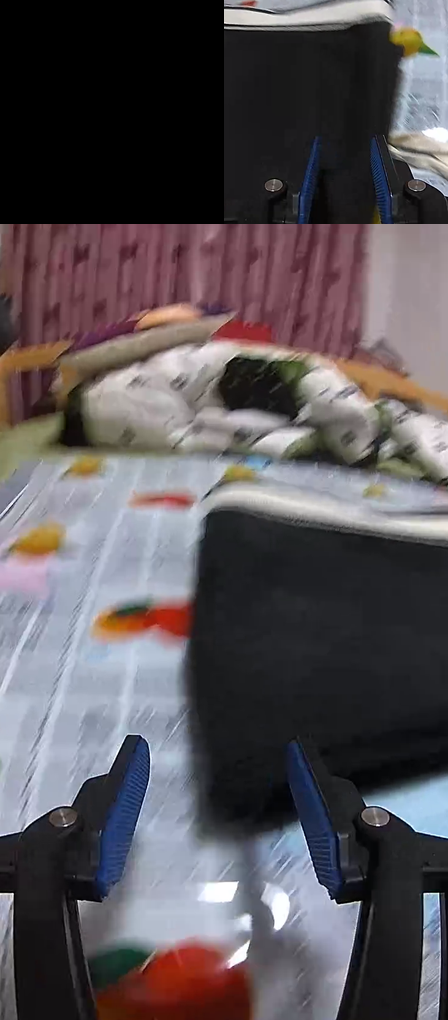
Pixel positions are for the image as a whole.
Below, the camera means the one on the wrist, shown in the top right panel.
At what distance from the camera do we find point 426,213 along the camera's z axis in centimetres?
6.6

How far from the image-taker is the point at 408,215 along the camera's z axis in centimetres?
7.0

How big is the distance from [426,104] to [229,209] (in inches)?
8.25

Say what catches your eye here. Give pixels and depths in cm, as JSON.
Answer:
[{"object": "white drawstring", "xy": [434, 157], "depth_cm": 19.4}]

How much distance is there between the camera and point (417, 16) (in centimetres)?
32.6

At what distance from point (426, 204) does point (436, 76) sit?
8.34 inches

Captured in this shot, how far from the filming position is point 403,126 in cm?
22.0

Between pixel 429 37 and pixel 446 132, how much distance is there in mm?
156

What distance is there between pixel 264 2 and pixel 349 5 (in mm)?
314

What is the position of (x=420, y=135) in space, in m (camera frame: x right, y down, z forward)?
(0.080, 0.024, 0.208)

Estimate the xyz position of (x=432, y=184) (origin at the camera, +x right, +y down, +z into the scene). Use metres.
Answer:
(0.081, 0.064, 0.178)

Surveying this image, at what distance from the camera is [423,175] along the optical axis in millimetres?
186

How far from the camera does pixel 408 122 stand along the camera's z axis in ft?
0.727

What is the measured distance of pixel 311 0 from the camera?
1.370 feet

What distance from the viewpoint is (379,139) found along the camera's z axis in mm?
118
